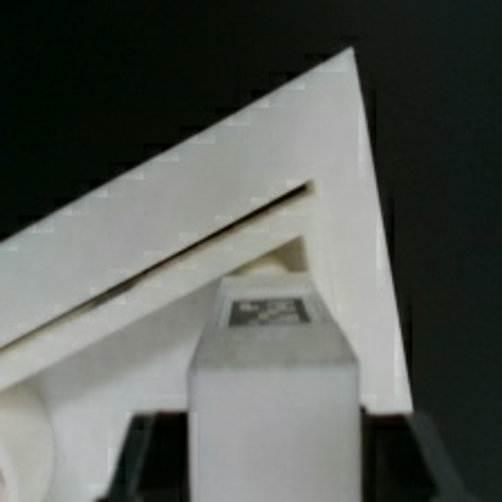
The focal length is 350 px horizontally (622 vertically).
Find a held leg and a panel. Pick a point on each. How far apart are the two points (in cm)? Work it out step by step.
Held leg: pixel (274, 370), depth ~ 6.2 cm
Panel: pixel (202, 225), depth ~ 12.2 cm
Difference across the image ~ 2.7 cm
Depth difference = 12.2 - 6.2 = 6.0 cm
Total distance = sqrt(difference across the image**2 + depth difference**2) = sqrt(2.7**2 + 6.0**2) = 6.6 cm
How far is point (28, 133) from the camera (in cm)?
15.0
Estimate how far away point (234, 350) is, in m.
0.065
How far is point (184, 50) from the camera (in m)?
0.147
